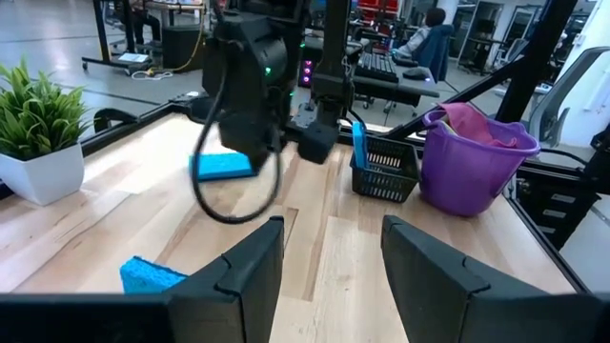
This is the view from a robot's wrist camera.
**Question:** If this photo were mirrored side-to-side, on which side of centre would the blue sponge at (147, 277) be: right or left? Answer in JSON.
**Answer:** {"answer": "right"}

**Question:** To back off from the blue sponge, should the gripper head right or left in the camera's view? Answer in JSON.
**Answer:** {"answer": "right"}

